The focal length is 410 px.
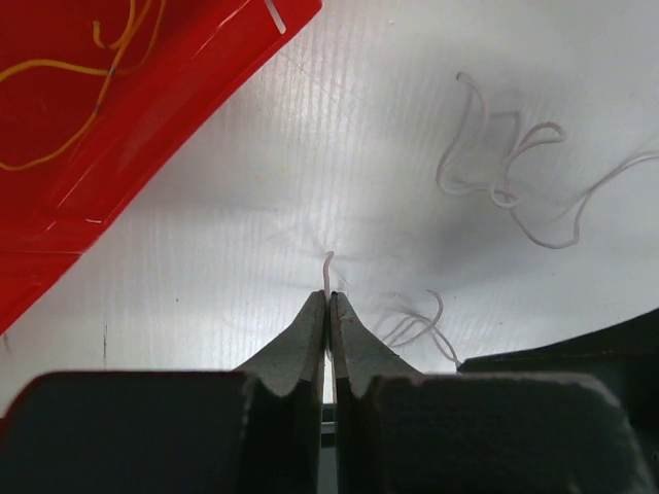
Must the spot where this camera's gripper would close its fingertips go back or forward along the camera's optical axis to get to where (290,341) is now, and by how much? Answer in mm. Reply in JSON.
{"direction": "back", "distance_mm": 55}

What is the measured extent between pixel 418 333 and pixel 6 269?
201 millimetres

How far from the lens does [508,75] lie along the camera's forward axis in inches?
7.25

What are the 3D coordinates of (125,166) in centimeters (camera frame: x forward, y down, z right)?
(12.4, -2.7, -6.4)

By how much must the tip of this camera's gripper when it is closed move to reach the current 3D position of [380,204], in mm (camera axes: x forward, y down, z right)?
(49, -41, 25)

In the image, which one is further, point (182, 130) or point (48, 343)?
point (48, 343)

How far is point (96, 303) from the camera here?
0.603 ft

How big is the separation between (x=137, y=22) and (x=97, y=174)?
0.176 ft

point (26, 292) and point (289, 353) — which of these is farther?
point (26, 292)

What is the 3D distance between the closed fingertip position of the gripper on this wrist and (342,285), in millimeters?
65

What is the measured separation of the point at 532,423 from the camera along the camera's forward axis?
0.102ft

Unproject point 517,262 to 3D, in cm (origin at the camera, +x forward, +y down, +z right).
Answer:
(23.9, 0.6, 11.0)

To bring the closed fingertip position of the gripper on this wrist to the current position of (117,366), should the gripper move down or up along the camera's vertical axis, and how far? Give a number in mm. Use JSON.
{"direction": "down", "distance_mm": 40}

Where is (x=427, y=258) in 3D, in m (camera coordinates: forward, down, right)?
(0.221, 0.003, 0.052)

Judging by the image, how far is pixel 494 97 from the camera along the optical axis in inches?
7.37

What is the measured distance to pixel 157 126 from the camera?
120 millimetres

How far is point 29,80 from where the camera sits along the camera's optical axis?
5.23 inches

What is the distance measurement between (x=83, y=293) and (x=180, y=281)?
4.2cm

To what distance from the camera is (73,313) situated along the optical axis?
0.602 ft

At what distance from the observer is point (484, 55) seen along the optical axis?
0.177 m

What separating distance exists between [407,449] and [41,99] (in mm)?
162

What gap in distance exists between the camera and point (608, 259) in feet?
0.848

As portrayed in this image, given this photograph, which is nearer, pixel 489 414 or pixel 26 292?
pixel 489 414

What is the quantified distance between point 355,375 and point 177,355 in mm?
163

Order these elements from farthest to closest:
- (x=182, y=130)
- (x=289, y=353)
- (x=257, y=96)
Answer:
(x=257, y=96)
(x=182, y=130)
(x=289, y=353)

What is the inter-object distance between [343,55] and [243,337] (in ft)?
0.473

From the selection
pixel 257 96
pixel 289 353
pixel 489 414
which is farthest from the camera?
pixel 257 96
